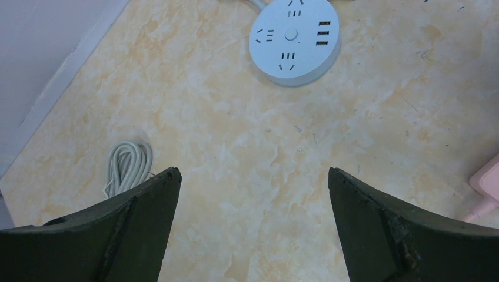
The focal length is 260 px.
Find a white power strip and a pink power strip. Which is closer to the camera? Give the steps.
White power strip: pixel (295, 40), depth ~ 29.4 cm
Pink power strip: pixel (483, 181), depth ~ 21.6 cm
Comparison: 21.6 < 29.4
Closer: pink power strip
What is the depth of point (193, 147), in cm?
36.0
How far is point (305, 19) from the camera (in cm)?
29.4
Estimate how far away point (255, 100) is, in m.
0.335
